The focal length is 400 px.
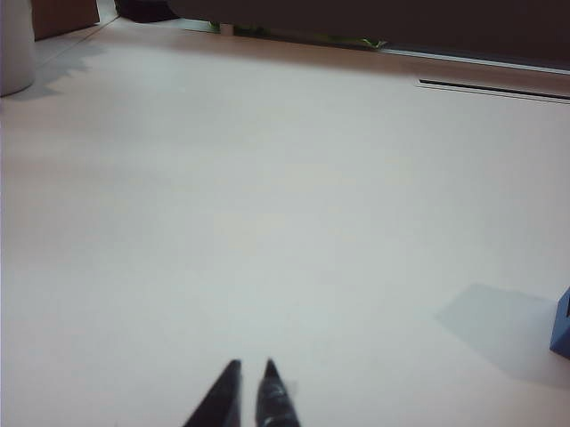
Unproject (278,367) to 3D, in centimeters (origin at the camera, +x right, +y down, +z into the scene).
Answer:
(-0.8, 8.9, 23.4)

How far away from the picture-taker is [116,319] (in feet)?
0.823

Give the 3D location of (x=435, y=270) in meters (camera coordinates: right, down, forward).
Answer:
(0.110, 0.043, 0.310)

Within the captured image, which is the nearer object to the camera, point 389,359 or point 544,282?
point 389,359

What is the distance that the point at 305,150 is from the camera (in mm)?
439

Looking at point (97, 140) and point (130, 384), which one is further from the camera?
point (97, 140)

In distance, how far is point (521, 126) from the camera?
1.775ft

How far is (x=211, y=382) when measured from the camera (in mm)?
224

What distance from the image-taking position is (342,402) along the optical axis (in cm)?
22.1

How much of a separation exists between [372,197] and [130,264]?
0.218 meters

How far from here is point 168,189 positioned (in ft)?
1.187

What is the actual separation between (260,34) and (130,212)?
53.7cm

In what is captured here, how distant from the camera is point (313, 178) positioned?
0.396 meters

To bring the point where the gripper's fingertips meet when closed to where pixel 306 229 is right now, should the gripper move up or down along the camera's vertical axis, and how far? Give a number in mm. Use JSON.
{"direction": "up", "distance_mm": 25}

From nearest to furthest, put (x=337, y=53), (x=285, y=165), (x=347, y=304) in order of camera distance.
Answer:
(x=347, y=304)
(x=285, y=165)
(x=337, y=53)

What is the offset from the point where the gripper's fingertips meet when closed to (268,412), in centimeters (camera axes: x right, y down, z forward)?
(0.5, 0.1, -1.6)

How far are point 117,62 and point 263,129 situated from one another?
0.913ft

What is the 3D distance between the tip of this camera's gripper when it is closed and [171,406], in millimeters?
143

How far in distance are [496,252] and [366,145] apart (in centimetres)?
18.7

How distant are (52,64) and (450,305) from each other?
590 millimetres

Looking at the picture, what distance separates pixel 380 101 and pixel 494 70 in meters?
0.300

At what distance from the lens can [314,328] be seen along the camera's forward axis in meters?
0.258

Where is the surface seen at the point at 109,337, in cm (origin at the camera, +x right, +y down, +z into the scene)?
(-10.8, 7.3, 24.1)

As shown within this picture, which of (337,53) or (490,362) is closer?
(490,362)

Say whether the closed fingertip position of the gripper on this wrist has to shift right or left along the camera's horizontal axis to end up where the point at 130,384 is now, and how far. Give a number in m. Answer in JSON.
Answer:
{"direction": "left", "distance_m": 0.078}

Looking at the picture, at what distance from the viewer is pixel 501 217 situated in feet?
1.227

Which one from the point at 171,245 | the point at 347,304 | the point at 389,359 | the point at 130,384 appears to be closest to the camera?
the point at 130,384
